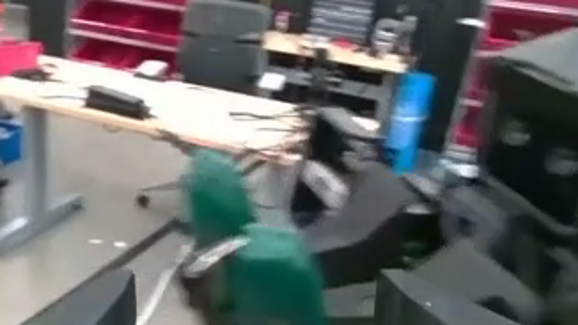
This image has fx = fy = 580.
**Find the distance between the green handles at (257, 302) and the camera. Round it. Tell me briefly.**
Close to 11 centimetres.

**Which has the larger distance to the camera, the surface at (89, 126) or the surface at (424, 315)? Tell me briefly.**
The surface at (89, 126) sits farther back.

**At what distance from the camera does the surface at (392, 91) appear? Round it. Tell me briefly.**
I'd estimate 443 centimetres.

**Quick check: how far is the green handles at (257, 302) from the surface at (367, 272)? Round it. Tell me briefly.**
I'd say 9 centimetres.

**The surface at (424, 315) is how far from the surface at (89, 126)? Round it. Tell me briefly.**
Roughly 450 centimetres in a straight line.

